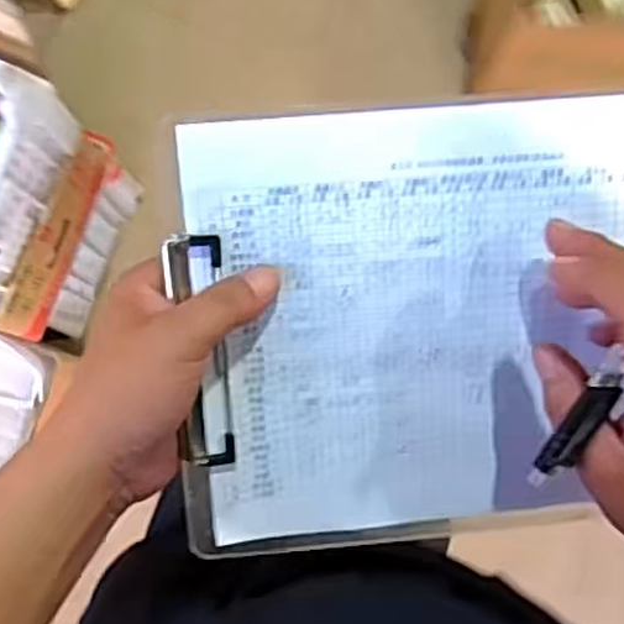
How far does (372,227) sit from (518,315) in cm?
8.7

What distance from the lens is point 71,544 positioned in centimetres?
37.5

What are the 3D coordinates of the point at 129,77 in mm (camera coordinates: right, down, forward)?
(-300, -382, 1420)

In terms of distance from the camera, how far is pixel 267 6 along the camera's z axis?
4.794ft

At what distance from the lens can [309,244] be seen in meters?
0.408

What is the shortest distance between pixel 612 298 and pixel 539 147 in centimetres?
10.0

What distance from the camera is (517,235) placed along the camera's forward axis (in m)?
0.420

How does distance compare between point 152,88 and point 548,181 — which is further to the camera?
point 152,88

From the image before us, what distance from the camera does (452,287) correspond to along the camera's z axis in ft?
1.383

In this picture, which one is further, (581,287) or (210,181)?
(210,181)

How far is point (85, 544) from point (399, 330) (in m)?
0.184

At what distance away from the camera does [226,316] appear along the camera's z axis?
1.265 feet

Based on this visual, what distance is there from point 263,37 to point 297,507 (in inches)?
45.70

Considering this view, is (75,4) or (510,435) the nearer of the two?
(510,435)

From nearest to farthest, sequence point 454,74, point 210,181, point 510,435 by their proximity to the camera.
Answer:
point 210,181, point 510,435, point 454,74

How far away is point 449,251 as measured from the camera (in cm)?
41.8

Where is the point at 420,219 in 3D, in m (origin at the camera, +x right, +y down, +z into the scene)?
(0.052, -0.044, 0.413)

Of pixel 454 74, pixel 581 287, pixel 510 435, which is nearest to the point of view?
pixel 581 287

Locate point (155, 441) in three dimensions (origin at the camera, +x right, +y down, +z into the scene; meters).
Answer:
(-0.072, 0.060, 0.382)

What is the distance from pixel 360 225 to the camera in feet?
1.344

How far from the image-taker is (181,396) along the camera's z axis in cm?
37.9

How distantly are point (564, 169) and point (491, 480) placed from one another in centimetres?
16.1

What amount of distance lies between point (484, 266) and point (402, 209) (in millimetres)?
51
